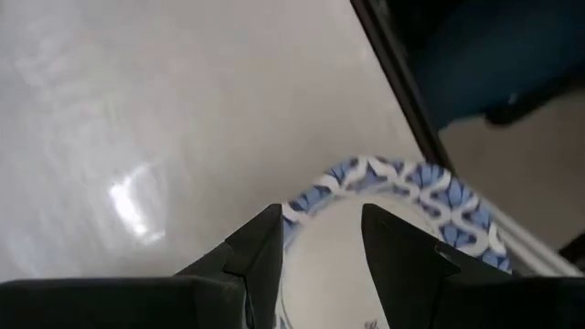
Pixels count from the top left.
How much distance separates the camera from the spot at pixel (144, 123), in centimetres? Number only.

19.0

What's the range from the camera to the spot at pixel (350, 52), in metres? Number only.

0.220

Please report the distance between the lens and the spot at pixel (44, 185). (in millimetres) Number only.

176

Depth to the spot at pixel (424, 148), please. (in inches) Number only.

9.1

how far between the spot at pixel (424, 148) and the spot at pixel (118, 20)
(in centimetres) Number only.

23.4

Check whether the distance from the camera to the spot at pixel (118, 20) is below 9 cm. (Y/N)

N

